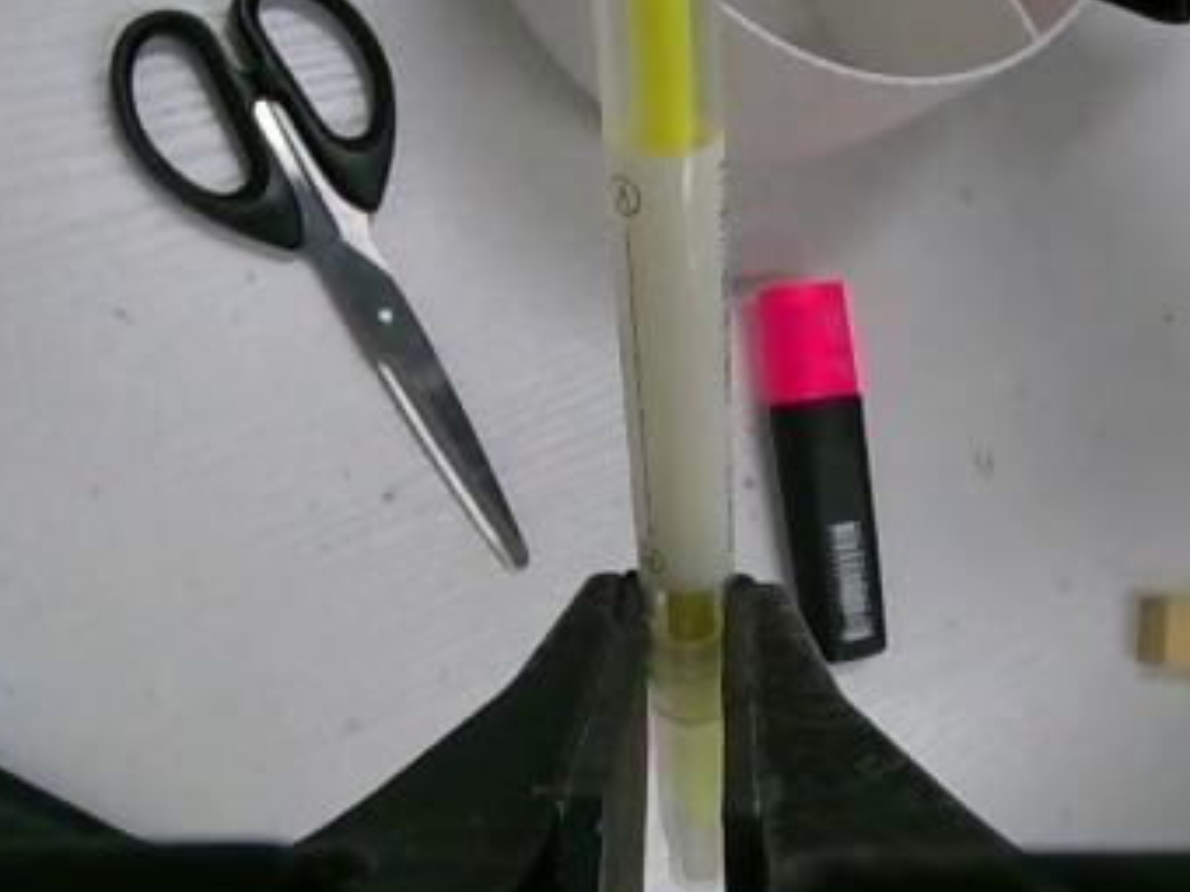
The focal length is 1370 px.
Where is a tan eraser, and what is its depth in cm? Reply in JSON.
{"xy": [1188, 631], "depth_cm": 42.9}
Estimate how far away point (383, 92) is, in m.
0.338
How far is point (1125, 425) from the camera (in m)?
0.438
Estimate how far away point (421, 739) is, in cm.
33.6
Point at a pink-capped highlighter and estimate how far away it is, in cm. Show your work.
Pixel: (817, 411)
Edge pixels: (798, 284), (850, 658)
Apparent size = √((850 − 798)² + (658 − 284)²) = 378 px
Actual size ≈ 10.3 cm
Distance from the camera = focal length × actual size / apparent size = 1370 × 10.3 / 378 = 37.3 cm
